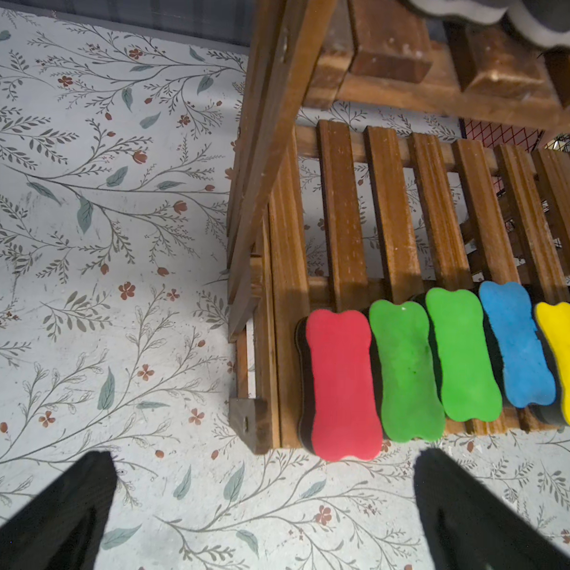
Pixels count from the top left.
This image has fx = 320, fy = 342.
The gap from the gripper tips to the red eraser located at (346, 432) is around 7 centimeters.
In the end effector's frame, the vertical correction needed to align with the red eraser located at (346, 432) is 4 centimeters down.
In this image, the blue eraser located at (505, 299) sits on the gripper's right.
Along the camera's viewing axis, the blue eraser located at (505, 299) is 20 centimeters out.
